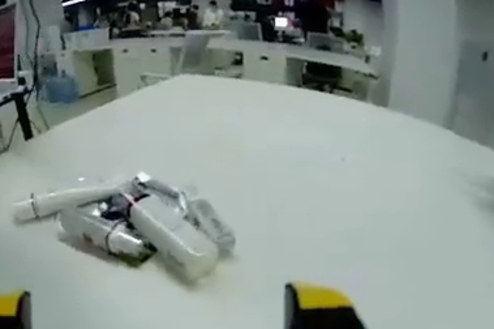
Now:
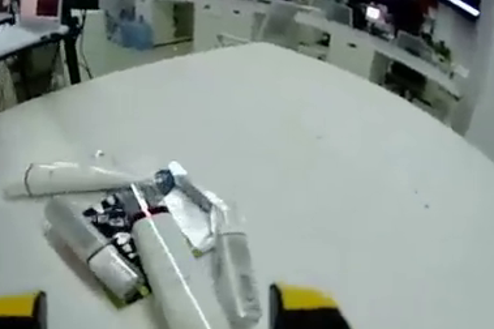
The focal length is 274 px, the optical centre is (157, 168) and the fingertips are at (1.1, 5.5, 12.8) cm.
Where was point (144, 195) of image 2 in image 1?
[129, 192]
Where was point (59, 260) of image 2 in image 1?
[78, 252]
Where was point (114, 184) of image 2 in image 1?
[104, 194]
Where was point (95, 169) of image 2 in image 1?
[85, 188]
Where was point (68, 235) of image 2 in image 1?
[85, 229]
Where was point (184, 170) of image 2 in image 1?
[149, 176]
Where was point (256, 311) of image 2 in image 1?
[229, 236]
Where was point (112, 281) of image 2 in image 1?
[128, 246]
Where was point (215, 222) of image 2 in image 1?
[183, 200]
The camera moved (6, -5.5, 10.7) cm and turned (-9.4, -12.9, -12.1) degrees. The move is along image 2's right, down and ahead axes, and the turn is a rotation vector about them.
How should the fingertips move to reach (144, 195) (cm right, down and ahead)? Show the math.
In image 1: (129, 192)
Lens distortion: small
With the camera's turn undone = (129, 192) rotated by (9.4, 12.9, 12.1) degrees = (191, 147)
Parallax in y = 147 - 195 = -48 px
Pixels from centre = 147 - 168 = -21 px
Depth = (focal length × move down - pixels from centre × move ahead) / parallax = (274 × (-5.5) - (-21) × 10.7) / (-48) = (-1507 - (-224.7)) / (-48) = -1282.3 / (-48) = 26.7 cm
Right of the camera = (x - centre x) × depth / focal length = (144 - 157) × 26.7 / 274 = -1.3 cm
Down from the camera = (y - centre y) × depth / focal length = (195 - 168) × 26.7 / 274 = 2.6 cm
From the fingertips = (right, down, depth) - fingertips = (-1.3, 2.6, 26.7) - (1.1, 5.5, 12.8) = (-2.4, -2.9, 13.9) cm
Between the fingers? no
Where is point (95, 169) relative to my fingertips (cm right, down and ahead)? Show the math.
In image 1: (85, 188)
Lens distortion: small
With the camera's turn undone = (85, 188) rotated by (9.4, 12.9, 12.1) degrees = (150, 134)
Parallax in x = 150 - 95 = 55 px
Pixels from centre = 150 - 157 = -7 px
Depth = (focal length × move right - pixels from centre × move ahead) / parallax = (274 × 6 - (-7) × 10.7) / 55 = (1644 - (-74.9)) / 55 = 1718.9 / 55 = 31.3 cm
Right of the camera ≈ -7.2 cm
Down from the camera ≈ 0.1 cm
From the fingertips = (right, down, depth) - fingertips = (-7.2, 0.1, 31.3) - (1.1, 5.5, 12.8) = (-8.3, -5.4, 18.5) cm
Between the fingers? no
